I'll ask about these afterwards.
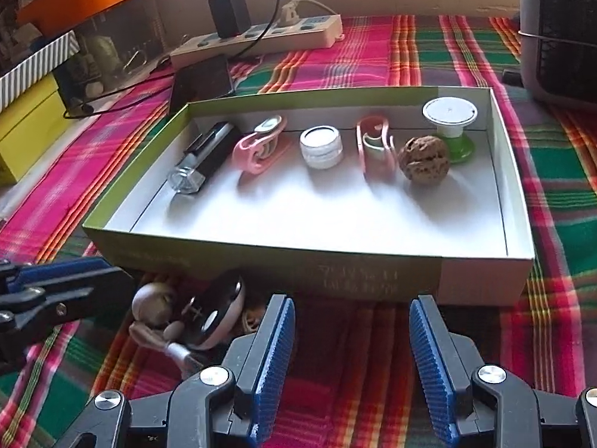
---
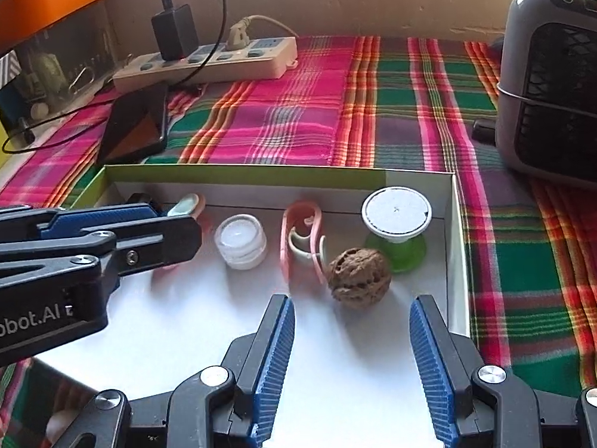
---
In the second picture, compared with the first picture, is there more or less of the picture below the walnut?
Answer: less
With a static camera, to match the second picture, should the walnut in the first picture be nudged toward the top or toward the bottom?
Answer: toward the bottom
